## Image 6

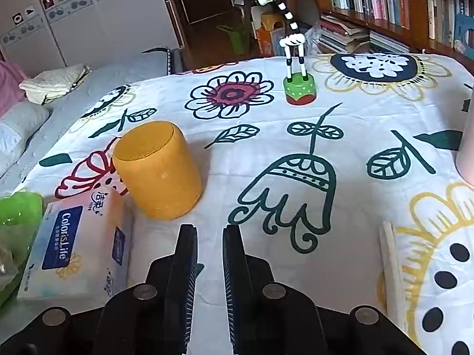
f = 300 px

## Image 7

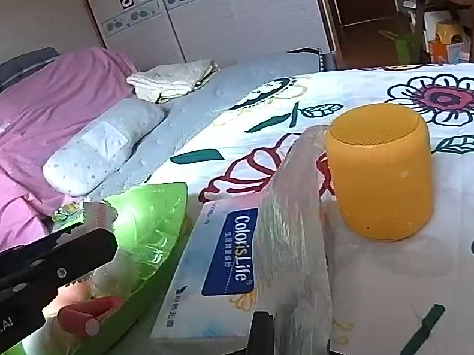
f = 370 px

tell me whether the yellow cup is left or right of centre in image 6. left
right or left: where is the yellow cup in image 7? right
